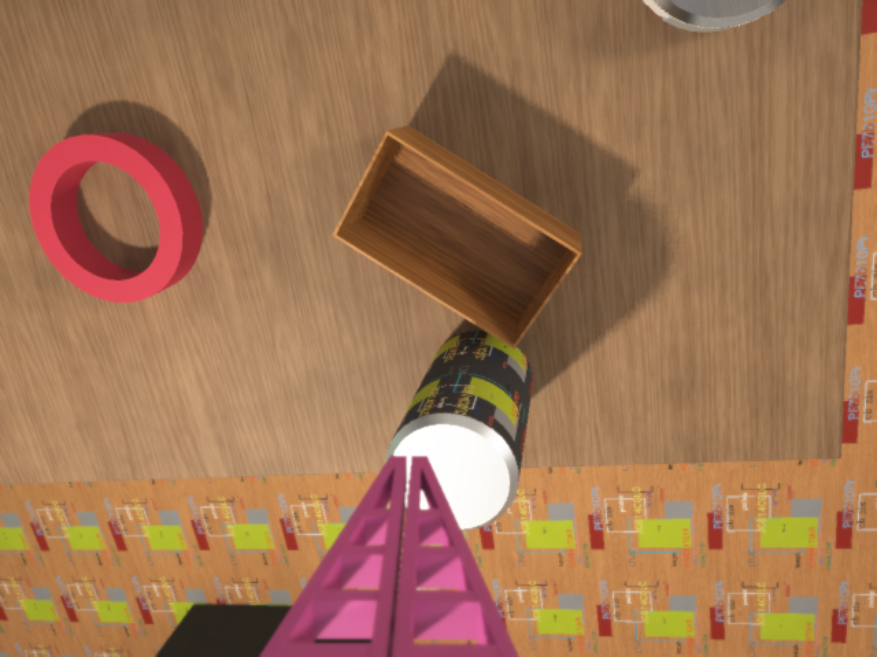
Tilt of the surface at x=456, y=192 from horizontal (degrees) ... 0
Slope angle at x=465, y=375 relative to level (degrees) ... 90
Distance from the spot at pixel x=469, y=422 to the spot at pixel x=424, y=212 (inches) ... 5.8
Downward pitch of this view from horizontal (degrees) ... 67
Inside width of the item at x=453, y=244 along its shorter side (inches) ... 2.4
